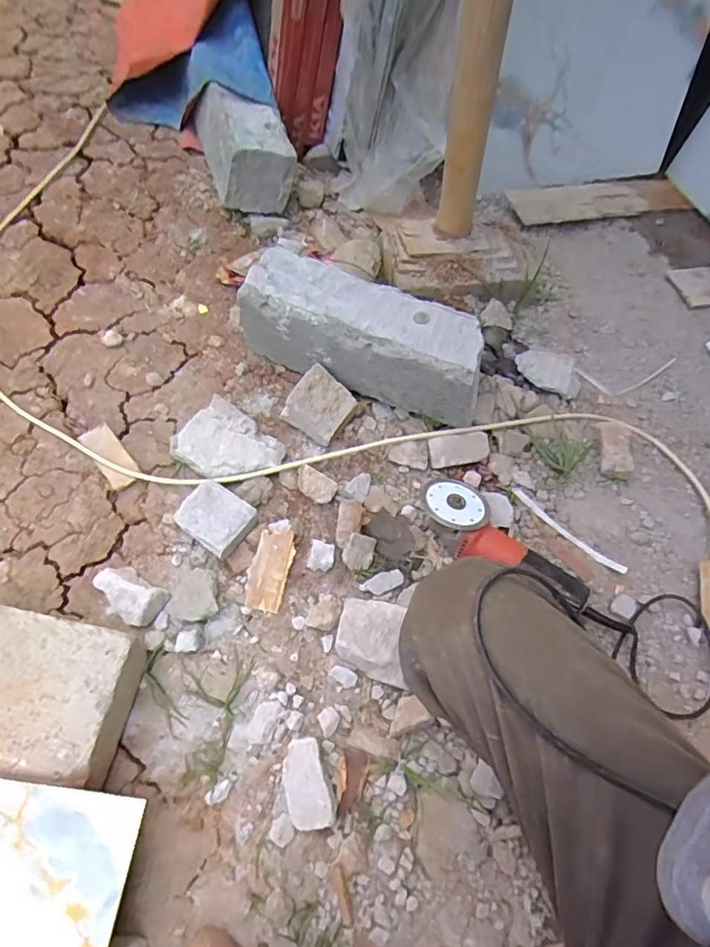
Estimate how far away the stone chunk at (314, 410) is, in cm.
92.5
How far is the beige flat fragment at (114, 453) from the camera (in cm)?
87.6
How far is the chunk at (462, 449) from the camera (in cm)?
90.0
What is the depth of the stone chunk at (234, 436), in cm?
87.9
